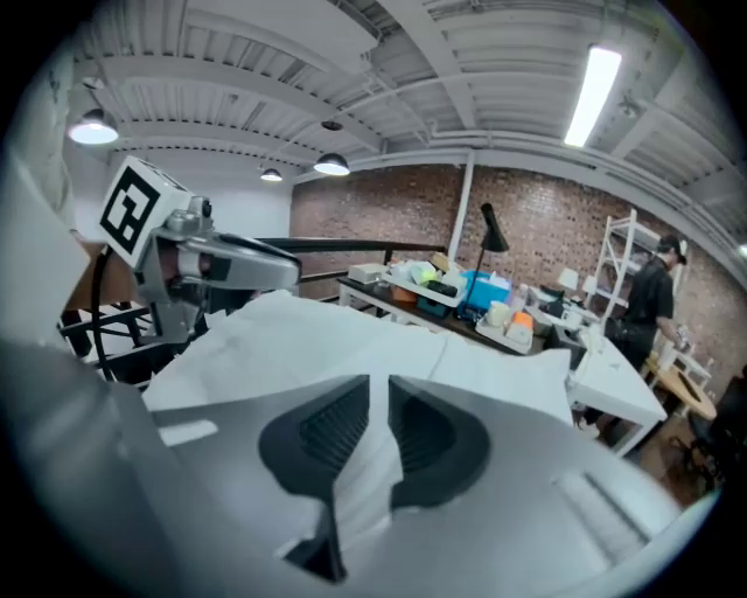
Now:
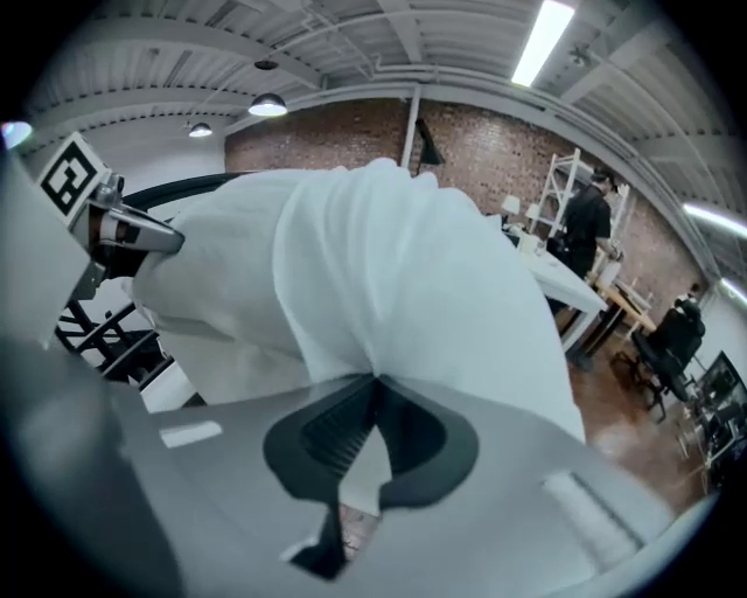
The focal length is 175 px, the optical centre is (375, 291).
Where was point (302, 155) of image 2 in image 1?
[360, 214]
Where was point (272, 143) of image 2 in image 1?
[334, 198]
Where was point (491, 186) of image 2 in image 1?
[546, 255]
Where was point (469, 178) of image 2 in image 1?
[523, 246]
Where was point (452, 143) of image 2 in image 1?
[505, 210]
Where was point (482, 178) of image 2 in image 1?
[536, 246]
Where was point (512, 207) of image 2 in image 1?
[569, 282]
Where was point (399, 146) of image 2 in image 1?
[453, 213]
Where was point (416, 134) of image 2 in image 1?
[469, 201]
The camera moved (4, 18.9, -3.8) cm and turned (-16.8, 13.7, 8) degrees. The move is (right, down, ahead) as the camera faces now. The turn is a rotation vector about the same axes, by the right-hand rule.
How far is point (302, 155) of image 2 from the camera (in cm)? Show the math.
In image 1: (360, 214)
Lens distortion: too large to triangulate
Depth by eye ≈ 289.5 cm
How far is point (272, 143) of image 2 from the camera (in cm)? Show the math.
In image 1: (334, 198)
Lens distortion: too large to triangulate
Depth by eye ≈ 294.5 cm
